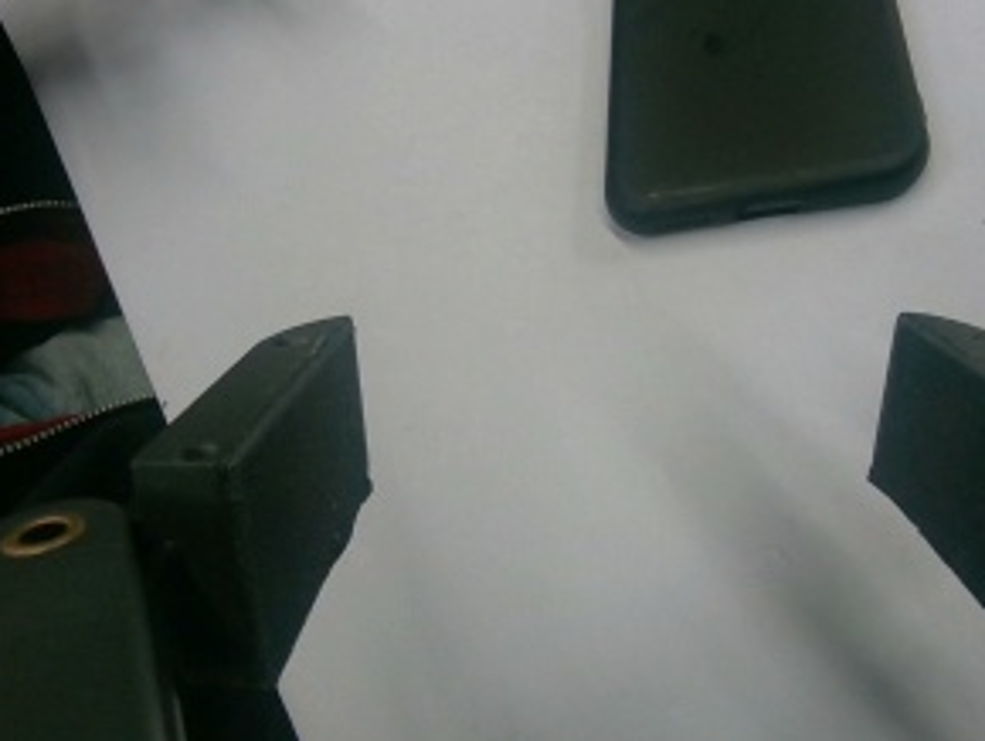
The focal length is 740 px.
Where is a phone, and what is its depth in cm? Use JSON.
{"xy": [769, 117], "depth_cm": 18.3}
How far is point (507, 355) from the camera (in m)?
0.188
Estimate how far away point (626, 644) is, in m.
0.146
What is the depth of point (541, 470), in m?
0.170
